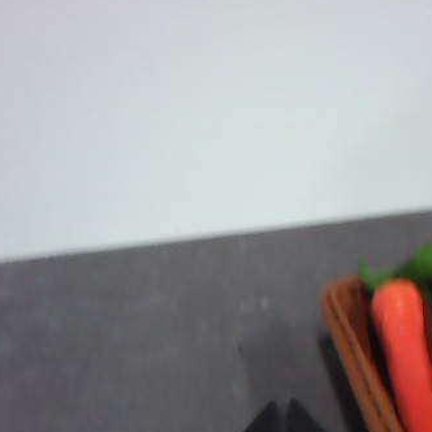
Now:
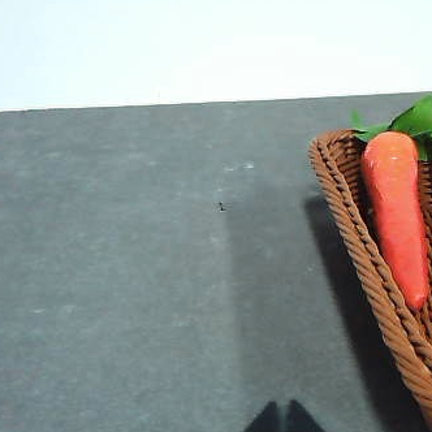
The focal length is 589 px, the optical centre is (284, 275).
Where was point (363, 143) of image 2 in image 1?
[371, 291]
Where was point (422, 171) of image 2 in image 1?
[428, 314]
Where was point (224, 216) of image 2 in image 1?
[244, 361]
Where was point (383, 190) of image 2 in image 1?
[392, 342]
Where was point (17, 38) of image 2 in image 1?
[47, 193]
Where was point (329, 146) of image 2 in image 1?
[339, 297]
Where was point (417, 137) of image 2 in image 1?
[421, 283]
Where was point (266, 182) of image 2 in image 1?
[281, 321]
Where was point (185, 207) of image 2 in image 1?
[206, 353]
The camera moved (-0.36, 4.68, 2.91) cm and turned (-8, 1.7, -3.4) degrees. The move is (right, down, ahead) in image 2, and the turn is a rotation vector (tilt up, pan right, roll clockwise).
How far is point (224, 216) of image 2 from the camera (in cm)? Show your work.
In image 1: (244, 361)
Lens distortion: small
Corrected for the turn = (244, 361) rotated by (8, -1.7, 3.4) degrees = (224, 275)
Parallax in y = 275 - 216 = 59 px
Pixels from centre = 275 - 275 = 0 px
Depth = (focal length * move down - pixels from centre * move ahead) / parallax = (589 * 4.68 - 0 * 2.91) / 59 = (2756.52 - 0) / 59 = 2756.52 / 59 = 46.7 cm
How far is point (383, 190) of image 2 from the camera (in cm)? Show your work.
In image 1: (392, 342)
Lens distortion: small
Corrected for the turn = (392, 342) rotated by (8, -1.7, 3.4) degrees = (372, 265)
Parallax in y = 265 - 190 = 75 px
Pixels from centre = 265 - 275 = -10 px
Depth = (focal length * move down - pixels from centre * move ahead) / parallax = (589 * 4.68 - (-10) * 2.91) / 75 = (2756.52 - (-29.1)) / 75 = 2785.62 / 75 = 37.1 cm
